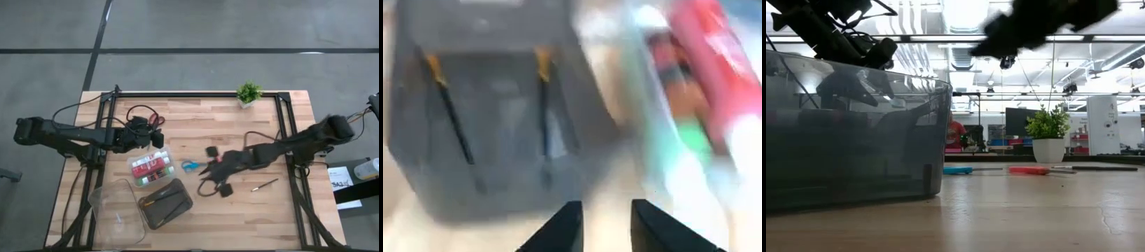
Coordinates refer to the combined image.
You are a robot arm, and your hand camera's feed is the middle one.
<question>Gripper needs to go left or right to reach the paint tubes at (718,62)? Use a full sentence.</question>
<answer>For alignment with the paint tubes at (718,62), the direction of travel is right.</answer>
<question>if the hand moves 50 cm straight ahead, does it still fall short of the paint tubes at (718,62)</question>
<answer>nope</answer>
